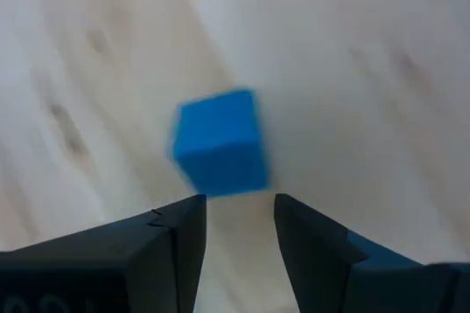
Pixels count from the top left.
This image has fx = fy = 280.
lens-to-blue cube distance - 3.7 inches
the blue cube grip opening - 1.2 inches
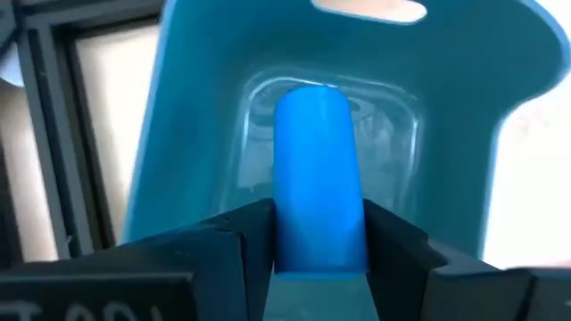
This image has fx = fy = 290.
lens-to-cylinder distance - 3.4 inches
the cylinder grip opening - 1.1 inches
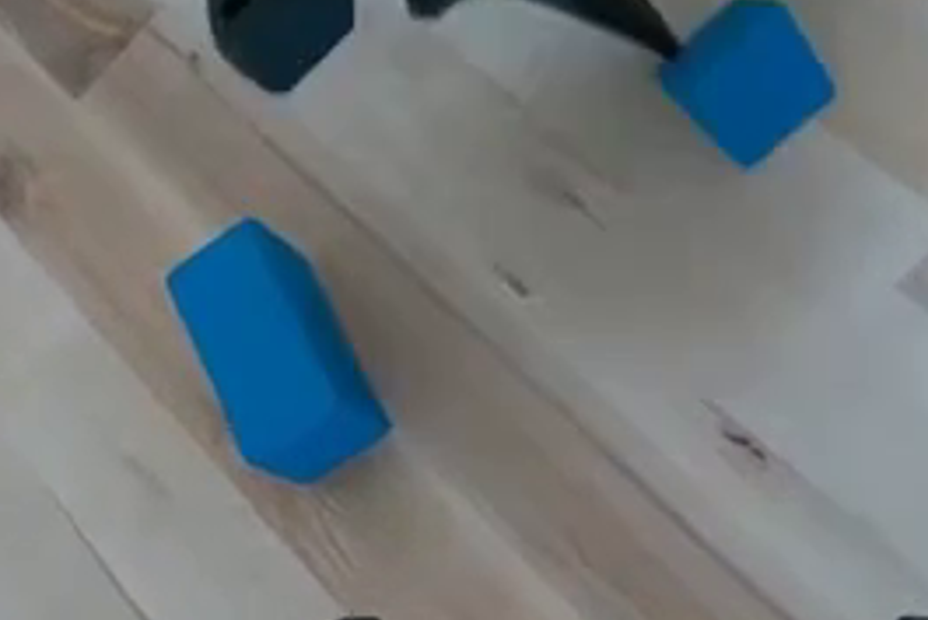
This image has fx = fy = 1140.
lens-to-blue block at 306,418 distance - 11.1 inches
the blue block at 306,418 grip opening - 1.4 inches
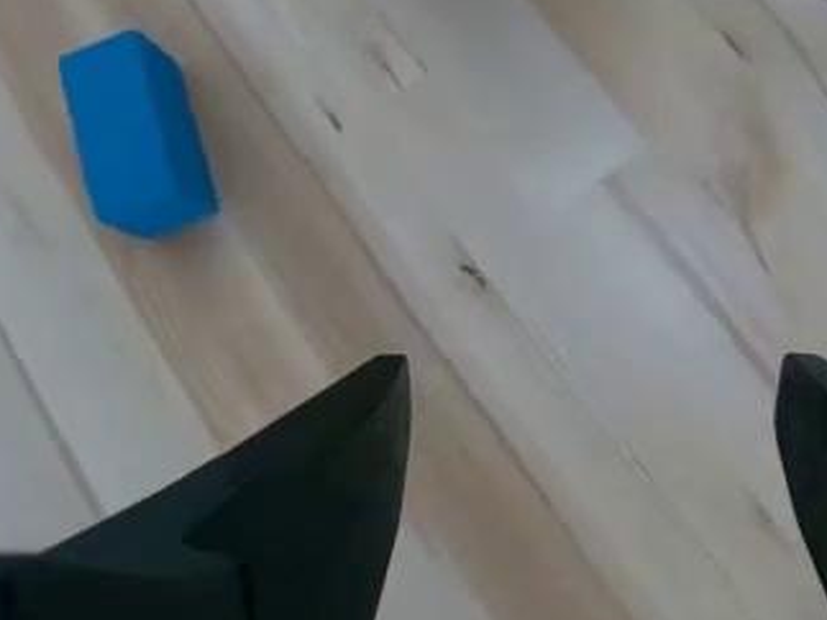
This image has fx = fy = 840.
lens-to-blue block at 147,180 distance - 10.4 inches
